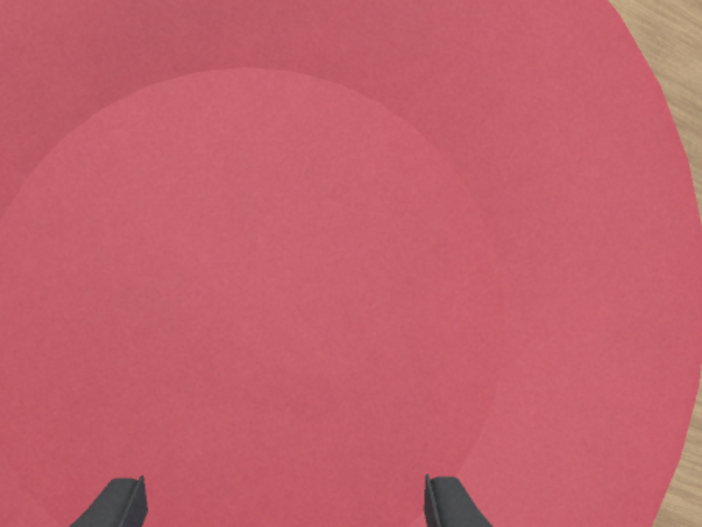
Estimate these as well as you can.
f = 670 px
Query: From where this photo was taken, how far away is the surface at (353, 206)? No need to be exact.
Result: 0.16 m
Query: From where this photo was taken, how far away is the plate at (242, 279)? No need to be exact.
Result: 0.16 m
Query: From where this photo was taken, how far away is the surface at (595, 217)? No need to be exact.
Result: 0.17 m
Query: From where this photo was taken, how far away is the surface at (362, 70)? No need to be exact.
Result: 0.16 m
